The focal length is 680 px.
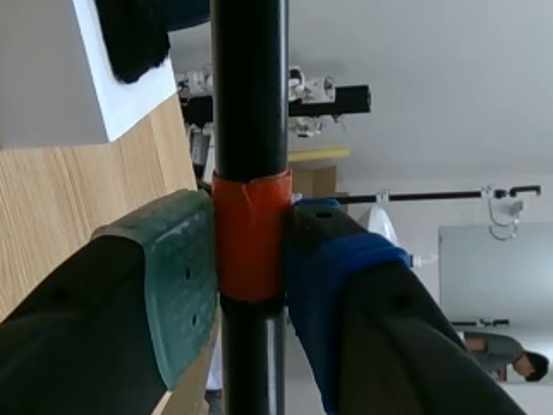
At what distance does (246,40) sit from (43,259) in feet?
1.345

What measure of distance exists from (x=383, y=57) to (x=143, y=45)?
5.522 feet

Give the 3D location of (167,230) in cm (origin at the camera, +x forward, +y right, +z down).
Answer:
(10.5, -1.7, 0.4)

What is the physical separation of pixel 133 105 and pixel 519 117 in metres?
2.086

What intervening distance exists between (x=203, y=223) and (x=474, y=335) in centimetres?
267.9

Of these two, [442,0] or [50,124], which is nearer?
[50,124]

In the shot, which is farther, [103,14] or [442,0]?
[442,0]

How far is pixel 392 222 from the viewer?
2812 millimetres

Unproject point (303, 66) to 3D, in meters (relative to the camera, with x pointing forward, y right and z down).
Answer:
(2.120, 0.085, -0.447)

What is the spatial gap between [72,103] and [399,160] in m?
2.312

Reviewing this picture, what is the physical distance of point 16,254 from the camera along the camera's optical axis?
0.451m

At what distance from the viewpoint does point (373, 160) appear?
265.5 centimetres

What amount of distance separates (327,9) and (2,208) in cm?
155.4

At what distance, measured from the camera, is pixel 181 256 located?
108mm

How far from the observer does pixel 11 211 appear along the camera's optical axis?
446 mm

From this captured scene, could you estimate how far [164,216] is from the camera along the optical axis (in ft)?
0.356

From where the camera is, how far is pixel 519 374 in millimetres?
2540

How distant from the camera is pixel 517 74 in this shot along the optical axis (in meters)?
2.053

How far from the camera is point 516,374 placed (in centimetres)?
254.2

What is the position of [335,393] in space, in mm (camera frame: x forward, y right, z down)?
(101, 9, 28)
